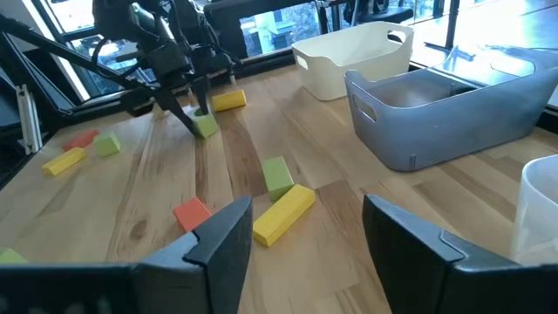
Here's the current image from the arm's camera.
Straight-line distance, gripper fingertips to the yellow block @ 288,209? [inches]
6.9in

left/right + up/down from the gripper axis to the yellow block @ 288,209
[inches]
0.3in left; 3.6in down

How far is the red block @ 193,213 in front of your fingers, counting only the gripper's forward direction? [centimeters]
16.2cm

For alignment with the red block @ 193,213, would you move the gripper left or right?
left

